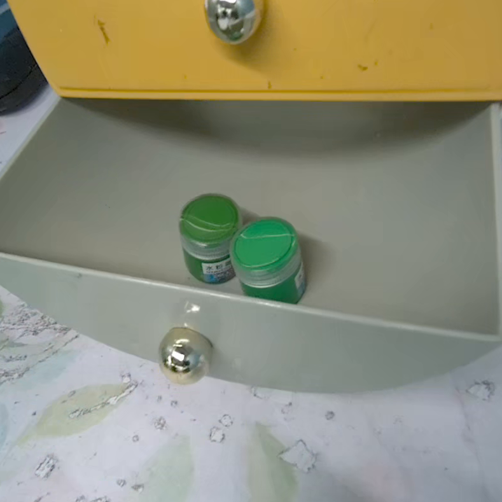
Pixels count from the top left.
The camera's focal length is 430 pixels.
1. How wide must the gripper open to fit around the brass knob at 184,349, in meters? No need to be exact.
Around 0.02 m.
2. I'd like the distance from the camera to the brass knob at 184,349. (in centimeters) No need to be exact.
Around 17 cm.
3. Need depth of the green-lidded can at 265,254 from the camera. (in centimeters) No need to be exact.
Around 20 cm.
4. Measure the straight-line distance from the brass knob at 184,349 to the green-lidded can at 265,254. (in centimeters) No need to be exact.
Around 6 cm.
